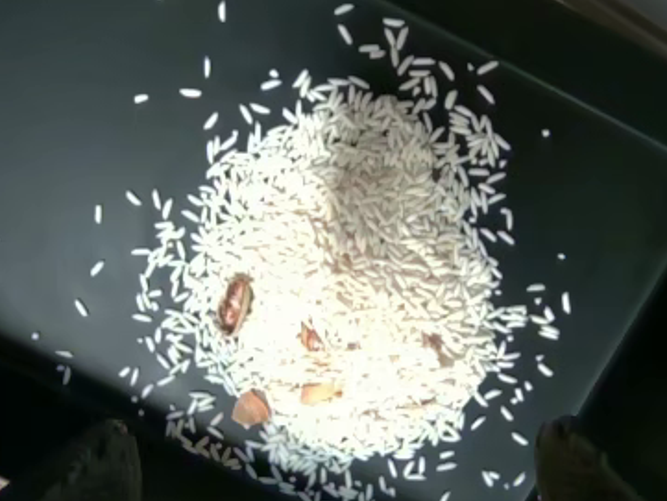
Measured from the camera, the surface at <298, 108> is 19 cm away.
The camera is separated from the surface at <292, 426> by 21 cm.
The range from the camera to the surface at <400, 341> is 20 cm.
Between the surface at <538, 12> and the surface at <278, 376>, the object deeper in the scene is the surface at <278, 376>.
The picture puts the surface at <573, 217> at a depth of 20 cm.
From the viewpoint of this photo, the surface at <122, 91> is 20 cm away.
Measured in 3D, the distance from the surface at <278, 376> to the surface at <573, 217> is 11 cm.
